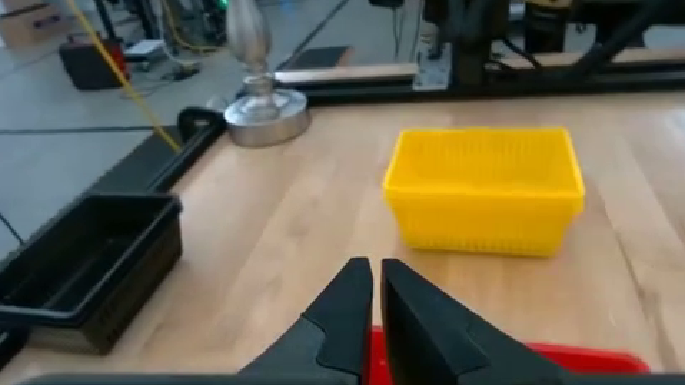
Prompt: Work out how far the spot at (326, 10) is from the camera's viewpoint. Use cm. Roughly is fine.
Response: Around 463 cm.

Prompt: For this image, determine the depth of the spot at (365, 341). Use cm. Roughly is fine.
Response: Around 7 cm.

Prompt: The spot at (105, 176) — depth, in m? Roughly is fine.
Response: Around 2.57 m.

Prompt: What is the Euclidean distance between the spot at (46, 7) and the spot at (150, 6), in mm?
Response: Around 1982 mm.

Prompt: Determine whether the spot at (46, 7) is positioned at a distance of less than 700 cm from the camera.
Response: Yes.

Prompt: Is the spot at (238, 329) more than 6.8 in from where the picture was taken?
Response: Yes.

